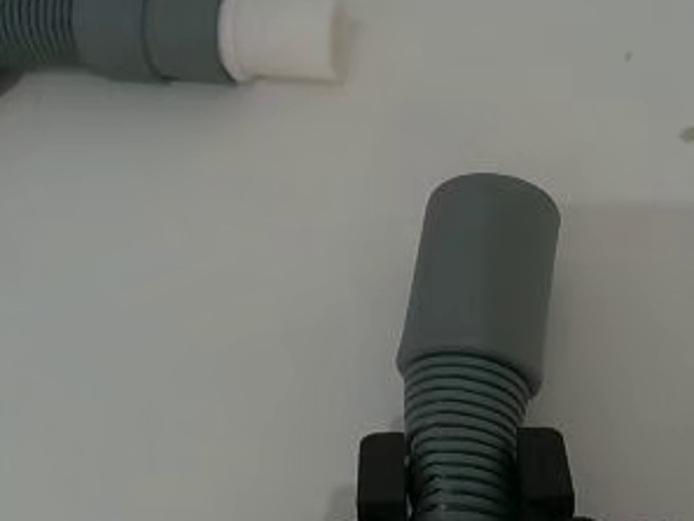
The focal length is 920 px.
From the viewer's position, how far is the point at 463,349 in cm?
16.9

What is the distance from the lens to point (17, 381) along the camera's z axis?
205 millimetres

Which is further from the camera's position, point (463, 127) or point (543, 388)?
point (463, 127)

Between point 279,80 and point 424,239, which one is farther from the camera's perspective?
point 279,80

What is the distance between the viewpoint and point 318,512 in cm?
17.3

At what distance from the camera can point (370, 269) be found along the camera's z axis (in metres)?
0.199

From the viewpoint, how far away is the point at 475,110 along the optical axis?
8.45 inches

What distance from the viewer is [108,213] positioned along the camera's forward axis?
0.224m

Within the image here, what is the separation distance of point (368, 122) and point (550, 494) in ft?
0.339

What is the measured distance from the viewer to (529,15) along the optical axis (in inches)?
8.91

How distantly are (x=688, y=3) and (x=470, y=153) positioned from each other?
0.064 meters

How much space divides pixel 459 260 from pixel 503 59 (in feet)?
0.215

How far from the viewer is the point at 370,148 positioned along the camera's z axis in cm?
21.6

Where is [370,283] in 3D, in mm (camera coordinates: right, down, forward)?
(5, 5, 197)

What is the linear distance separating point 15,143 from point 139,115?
0.033 metres

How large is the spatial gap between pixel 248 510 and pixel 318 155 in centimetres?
8.5

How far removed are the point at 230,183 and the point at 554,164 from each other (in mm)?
75

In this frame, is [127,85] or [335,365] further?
[127,85]

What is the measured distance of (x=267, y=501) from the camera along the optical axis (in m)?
0.177

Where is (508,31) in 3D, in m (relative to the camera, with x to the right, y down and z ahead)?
(0.039, -0.055, 0.225)

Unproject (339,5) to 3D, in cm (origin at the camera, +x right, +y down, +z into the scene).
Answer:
(-0.1, -6.0, 22.5)
